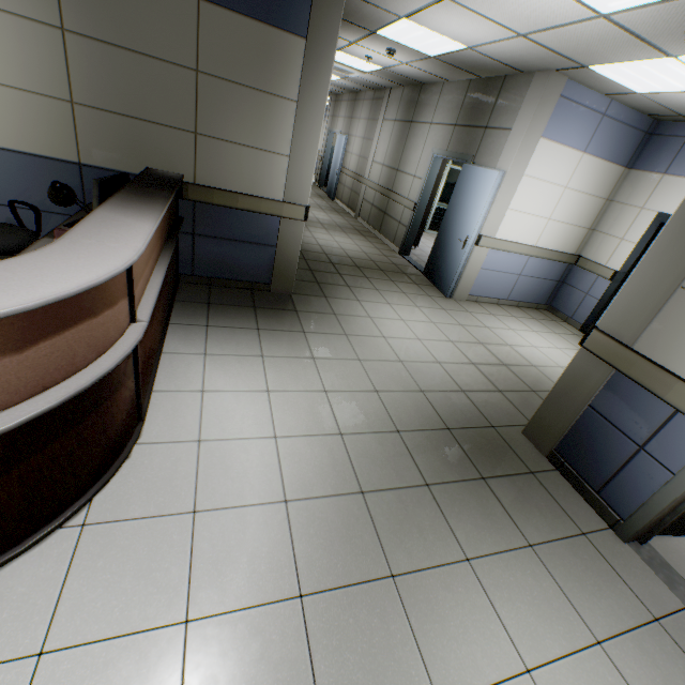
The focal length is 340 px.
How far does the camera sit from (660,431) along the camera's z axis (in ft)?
7.34

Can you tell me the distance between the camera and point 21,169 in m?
3.17

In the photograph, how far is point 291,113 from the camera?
3512 millimetres

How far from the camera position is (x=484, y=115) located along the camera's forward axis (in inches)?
219

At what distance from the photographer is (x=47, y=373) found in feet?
4.36

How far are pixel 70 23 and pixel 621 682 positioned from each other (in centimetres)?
563

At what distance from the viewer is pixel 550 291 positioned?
666cm

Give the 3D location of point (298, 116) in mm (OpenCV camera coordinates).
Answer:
(-455, -2321, 3512)

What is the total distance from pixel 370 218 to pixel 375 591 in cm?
905

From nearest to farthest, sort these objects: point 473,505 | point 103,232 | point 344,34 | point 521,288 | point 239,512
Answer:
1. point 103,232
2. point 239,512
3. point 473,505
4. point 344,34
5. point 521,288

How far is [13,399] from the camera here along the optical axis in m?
1.25

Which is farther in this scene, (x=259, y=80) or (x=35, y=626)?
(x=259, y=80)

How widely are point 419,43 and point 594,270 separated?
461 centimetres

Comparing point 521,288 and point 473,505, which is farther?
point 521,288

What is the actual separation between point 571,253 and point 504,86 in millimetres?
3032

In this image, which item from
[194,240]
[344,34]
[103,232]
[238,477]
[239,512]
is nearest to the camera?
[103,232]

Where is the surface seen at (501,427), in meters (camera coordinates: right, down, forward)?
(1.48, 0.79, 3.18)

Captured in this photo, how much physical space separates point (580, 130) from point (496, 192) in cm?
150

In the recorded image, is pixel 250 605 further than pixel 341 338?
No

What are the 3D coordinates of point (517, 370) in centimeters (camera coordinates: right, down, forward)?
(218, 35, 426)

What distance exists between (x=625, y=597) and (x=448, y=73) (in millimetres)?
7267

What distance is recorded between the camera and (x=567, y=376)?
280 centimetres

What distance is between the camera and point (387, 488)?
2.29 metres
